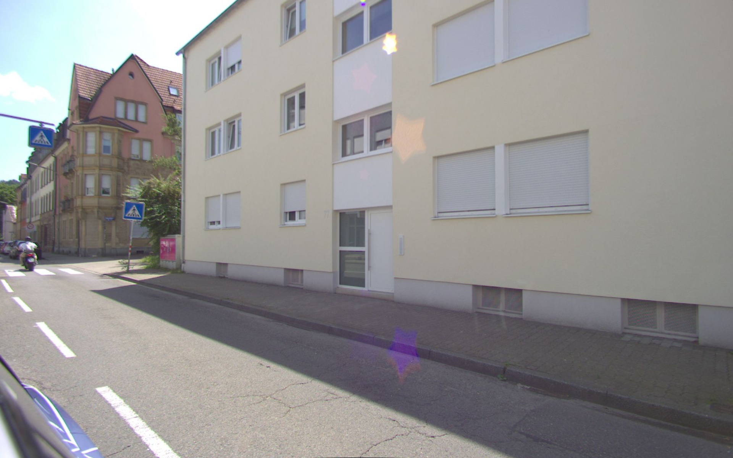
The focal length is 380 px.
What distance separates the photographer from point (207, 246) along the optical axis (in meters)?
15.2

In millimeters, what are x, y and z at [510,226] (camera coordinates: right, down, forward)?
(2689, -22, 6839)

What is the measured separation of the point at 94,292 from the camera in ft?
38.1

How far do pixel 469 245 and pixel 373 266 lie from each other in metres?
2.75

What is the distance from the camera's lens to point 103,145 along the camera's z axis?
31.8 m

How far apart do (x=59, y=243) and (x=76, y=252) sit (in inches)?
338

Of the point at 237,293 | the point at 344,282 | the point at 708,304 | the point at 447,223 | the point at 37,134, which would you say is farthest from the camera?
the point at 37,134

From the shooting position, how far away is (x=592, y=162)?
606cm

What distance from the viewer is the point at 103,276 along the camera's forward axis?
680 inches

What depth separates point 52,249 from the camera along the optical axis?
43.1 meters

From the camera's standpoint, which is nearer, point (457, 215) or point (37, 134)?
point (457, 215)

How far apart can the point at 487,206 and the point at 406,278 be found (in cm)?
236

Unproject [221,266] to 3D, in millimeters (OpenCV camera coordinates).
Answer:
(-5437, 1449, 14820)

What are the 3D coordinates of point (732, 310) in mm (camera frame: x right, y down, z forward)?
(4742, 1033, 4863)

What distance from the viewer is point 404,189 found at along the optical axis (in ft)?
27.8

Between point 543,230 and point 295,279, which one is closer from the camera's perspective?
point 543,230

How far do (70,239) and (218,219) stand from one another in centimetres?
3098

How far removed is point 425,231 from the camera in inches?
318

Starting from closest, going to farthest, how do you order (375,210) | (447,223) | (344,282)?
(447,223)
(375,210)
(344,282)

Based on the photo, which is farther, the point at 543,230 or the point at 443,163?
the point at 443,163

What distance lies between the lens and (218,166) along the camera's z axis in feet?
48.1

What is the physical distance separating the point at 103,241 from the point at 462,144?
33.8 meters

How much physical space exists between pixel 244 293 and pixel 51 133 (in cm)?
1204
